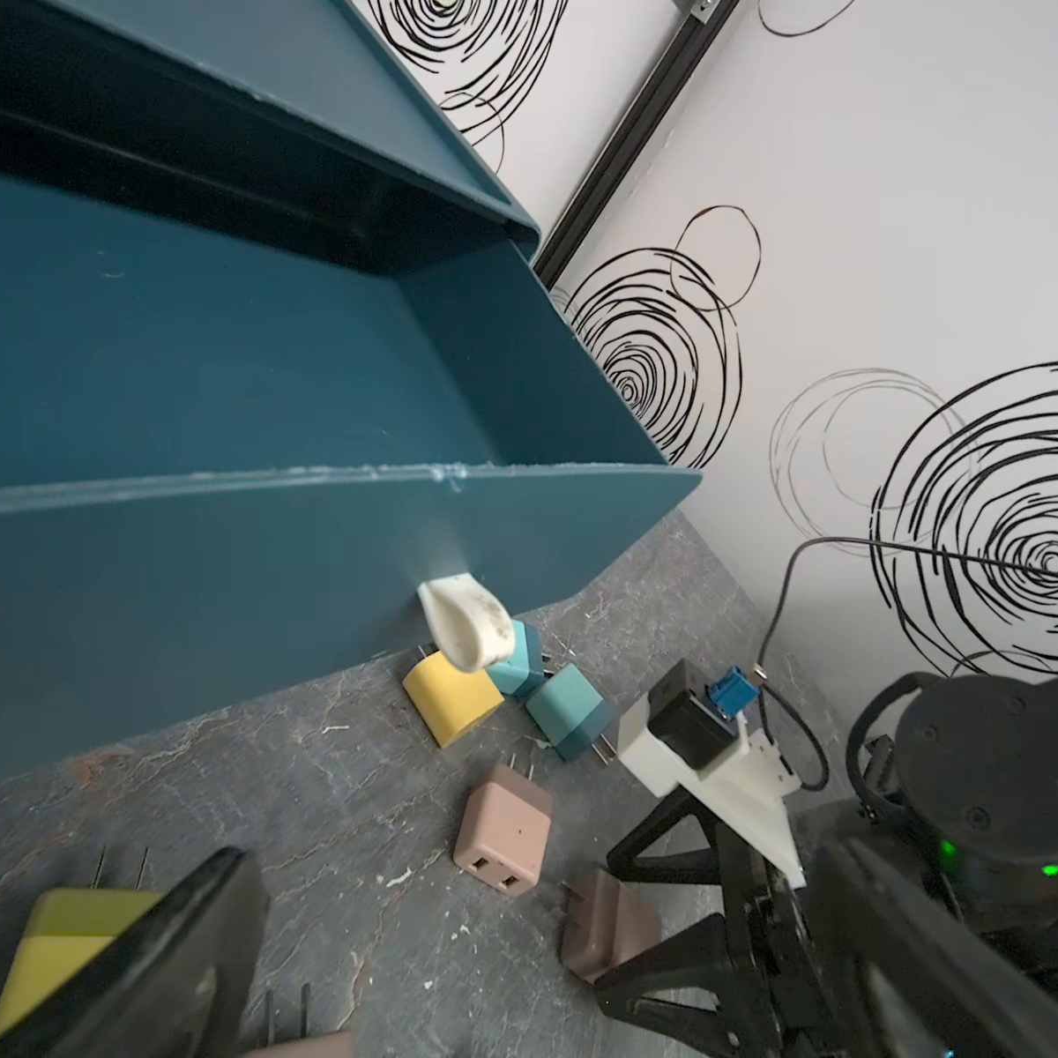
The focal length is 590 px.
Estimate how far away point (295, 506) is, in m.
0.085
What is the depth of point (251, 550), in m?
0.087
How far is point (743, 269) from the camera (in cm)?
72.7
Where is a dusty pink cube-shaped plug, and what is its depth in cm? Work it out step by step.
Pixel: (509, 813)
Edge pixels: (464, 817), (546, 841)
Apparent size = sqrt((546 - 464)**2 + (841 - 817)**2) = 85 px
True size ~ 4.4 cm
Depth = focal length * true size / apparent size = 590 * 4.4 / 85 = 30.5 cm
